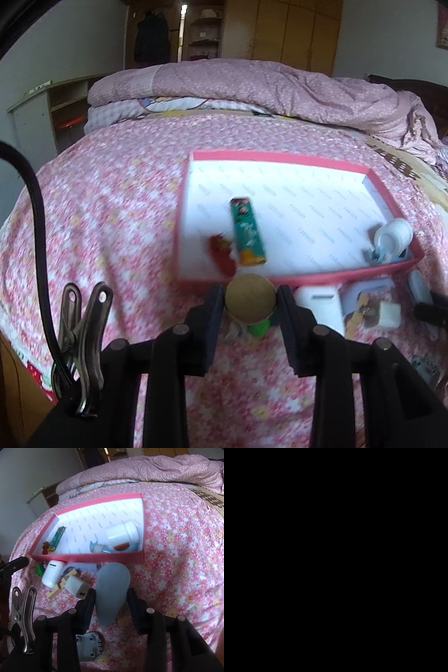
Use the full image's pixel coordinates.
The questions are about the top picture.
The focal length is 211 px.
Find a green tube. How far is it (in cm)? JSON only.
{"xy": [248, 230], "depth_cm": 20.2}
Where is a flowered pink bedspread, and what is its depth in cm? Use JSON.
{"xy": [102, 221], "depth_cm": 18.2}
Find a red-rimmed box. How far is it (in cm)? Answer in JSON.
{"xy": [329, 276], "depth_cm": 16.7}
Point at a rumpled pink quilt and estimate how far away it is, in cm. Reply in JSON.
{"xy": [274, 86], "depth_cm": 66.4}
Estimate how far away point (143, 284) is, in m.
0.167
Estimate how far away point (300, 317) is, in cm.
8.7
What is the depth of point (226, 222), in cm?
21.8
